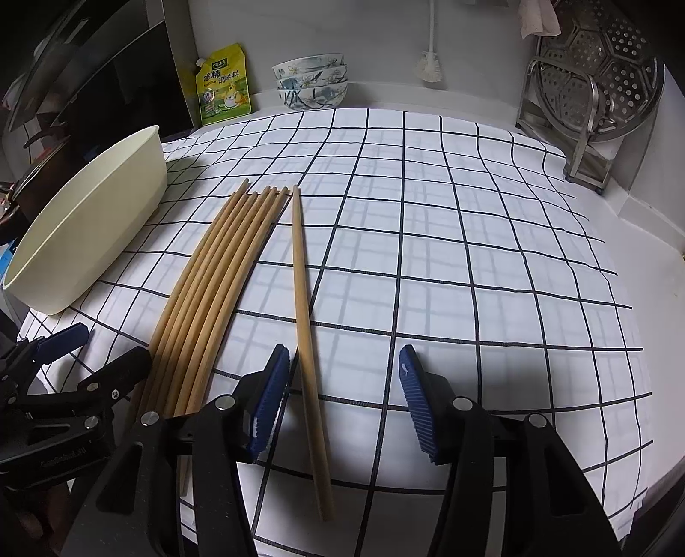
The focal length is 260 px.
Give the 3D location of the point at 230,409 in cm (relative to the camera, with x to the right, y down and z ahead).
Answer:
(-3.6, 3.7, 7.2)

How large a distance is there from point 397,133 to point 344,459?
12.97 inches

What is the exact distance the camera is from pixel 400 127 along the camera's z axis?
0.276m

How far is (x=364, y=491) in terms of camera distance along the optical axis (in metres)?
0.089

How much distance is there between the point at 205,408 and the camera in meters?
0.071

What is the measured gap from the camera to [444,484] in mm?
86

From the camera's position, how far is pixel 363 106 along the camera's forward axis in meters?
0.395

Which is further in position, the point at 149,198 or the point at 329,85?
the point at 329,85

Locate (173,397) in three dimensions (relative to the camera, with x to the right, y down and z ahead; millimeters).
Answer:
(-93, 58, 114)

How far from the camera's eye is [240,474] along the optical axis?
94mm

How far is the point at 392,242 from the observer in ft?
0.568

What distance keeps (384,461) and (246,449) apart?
6.3 centimetres

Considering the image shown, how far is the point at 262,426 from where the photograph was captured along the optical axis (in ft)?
0.245

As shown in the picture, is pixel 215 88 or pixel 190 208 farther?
pixel 215 88

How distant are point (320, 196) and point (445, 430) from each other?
0.194 meters

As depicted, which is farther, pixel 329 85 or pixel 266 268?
pixel 329 85

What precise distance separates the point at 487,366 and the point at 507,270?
0.242 feet

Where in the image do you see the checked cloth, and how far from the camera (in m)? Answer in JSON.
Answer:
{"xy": [471, 257], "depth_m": 0.162}
